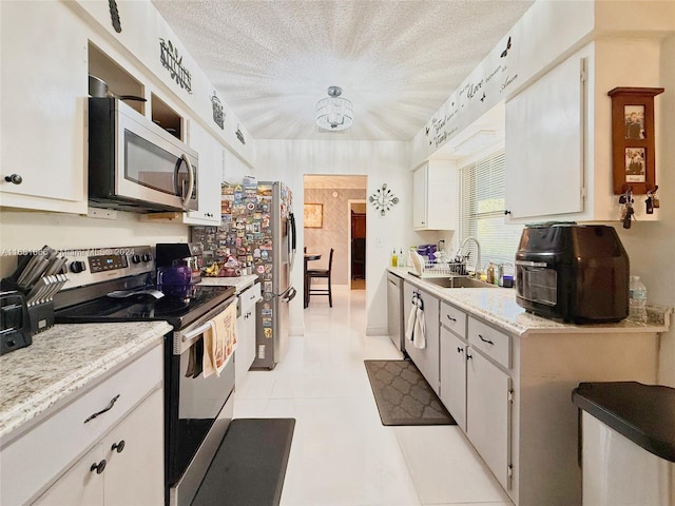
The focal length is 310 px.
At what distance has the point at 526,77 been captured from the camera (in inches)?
68.9

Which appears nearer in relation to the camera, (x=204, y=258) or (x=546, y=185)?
(x=546, y=185)

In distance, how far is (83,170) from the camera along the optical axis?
3.87 feet

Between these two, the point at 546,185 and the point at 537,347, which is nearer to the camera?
the point at 537,347

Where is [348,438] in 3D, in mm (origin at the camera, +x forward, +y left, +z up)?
(1946, -70, -1176)

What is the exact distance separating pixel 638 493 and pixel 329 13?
2.56 metres

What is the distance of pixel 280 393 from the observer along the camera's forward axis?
250 cm

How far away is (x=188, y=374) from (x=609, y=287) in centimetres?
187

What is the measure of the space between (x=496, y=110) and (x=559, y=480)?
2181 millimetres

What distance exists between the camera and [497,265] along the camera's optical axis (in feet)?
9.13

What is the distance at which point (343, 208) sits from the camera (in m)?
7.81

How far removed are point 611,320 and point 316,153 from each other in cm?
349

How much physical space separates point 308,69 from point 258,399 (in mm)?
2618

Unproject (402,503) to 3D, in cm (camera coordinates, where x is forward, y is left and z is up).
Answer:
(148, -31, -121)

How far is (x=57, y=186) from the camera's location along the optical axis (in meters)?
1.06

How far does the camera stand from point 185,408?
1315mm

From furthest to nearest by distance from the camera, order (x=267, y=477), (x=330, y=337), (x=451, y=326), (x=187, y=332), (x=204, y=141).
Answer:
(x=330, y=337)
(x=204, y=141)
(x=451, y=326)
(x=267, y=477)
(x=187, y=332)

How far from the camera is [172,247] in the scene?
7.01 ft

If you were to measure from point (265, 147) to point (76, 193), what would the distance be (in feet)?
10.3

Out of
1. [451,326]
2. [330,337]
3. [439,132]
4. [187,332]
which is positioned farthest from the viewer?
[330,337]

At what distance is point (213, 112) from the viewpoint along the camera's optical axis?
8.64 feet

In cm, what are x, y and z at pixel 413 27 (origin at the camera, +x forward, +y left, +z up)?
(192, -48, 141)
